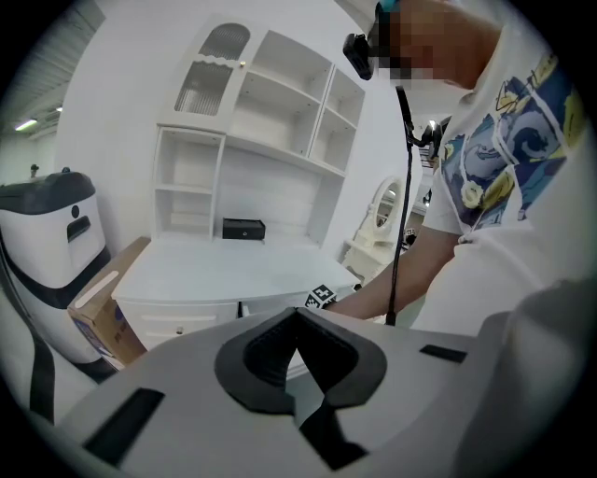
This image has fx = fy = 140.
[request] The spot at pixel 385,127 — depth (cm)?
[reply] about 100 centimetres
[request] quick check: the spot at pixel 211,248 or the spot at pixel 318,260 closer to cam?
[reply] the spot at pixel 211,248
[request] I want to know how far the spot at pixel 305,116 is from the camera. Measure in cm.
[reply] about 65 centimetres
